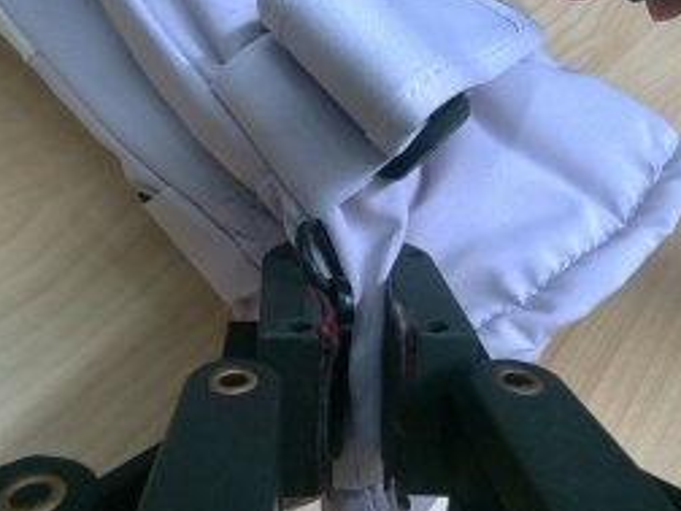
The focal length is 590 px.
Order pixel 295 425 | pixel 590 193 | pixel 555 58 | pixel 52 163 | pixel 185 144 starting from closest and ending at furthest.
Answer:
pixel 295 425, pixel 185 144, pixel 590 193, pixel 52 163, pixel 555 58

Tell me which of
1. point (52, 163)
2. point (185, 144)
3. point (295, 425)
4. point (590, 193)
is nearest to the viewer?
point (295, 425)

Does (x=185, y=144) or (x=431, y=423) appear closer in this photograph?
(x=431, y=423)

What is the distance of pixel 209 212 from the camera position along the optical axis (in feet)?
0.38

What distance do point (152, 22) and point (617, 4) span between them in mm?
325

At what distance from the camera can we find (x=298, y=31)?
89 mm

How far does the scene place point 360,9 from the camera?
3.49 inches

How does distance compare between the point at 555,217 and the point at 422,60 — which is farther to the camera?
the point at 555,217

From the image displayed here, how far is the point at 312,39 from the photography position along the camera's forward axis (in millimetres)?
88

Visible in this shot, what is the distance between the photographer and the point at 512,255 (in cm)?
12.4

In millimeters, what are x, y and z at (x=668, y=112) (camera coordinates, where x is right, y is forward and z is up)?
(160, 304, 70)

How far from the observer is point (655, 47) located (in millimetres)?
335

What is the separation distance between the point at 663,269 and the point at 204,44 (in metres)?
0.21

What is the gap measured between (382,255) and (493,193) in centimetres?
4.9

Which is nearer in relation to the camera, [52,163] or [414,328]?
[414,328]

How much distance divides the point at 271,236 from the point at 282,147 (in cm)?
2.4

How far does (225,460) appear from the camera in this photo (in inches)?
2.27

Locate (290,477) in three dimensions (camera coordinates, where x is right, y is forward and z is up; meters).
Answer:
(-0.007, 0.079, -0.030)

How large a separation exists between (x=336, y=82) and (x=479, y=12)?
46 millimetres

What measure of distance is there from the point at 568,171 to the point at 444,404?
0.08m

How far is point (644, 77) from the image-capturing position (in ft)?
1.03

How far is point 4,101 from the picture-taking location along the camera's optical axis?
6.92 inches

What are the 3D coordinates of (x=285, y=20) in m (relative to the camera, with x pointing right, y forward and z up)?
(-0.009, 0.090, 0.036)
